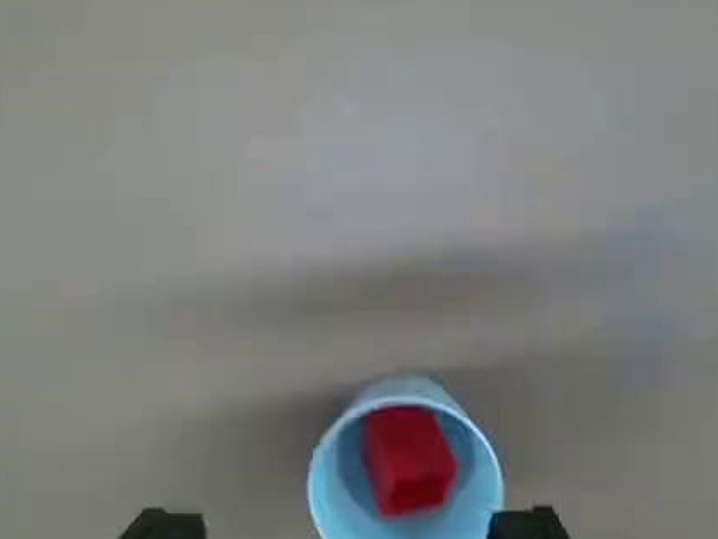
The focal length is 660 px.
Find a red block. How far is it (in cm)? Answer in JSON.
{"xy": [409, 454], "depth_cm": 29.1}
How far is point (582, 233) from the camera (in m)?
0.326
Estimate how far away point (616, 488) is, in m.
0.345
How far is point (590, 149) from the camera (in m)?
0.320
